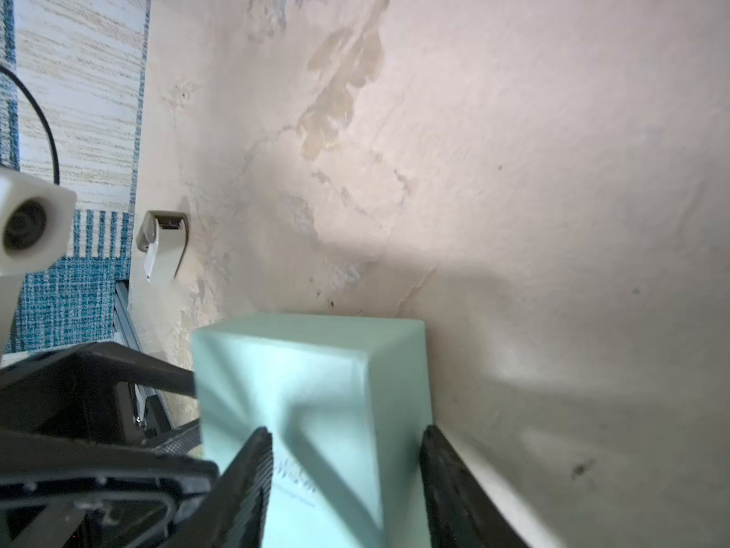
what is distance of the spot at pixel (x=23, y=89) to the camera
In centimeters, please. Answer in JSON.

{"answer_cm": 30.1}

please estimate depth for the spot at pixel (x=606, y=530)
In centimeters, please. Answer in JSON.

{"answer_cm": 8.4}

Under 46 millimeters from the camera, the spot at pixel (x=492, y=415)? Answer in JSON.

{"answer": false}

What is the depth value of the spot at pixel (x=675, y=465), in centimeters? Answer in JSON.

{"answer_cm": 7.6}

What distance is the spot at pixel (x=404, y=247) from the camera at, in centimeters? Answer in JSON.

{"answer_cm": 12.0}

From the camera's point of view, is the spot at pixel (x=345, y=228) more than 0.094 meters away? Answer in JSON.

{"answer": true}

